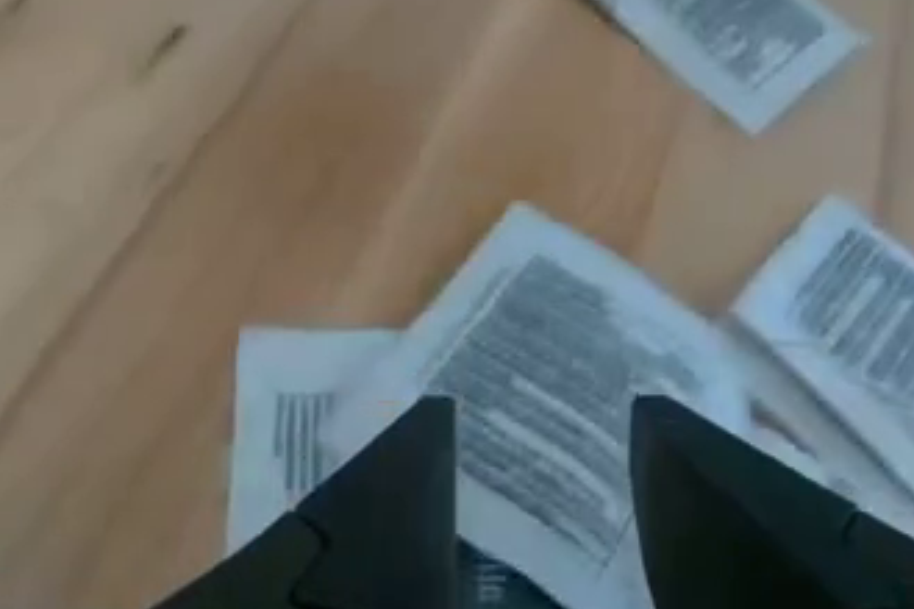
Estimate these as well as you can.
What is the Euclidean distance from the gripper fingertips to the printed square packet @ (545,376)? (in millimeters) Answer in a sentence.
The printed square packet @ (545,376) sits 39 mm from the gripper's fingertips.

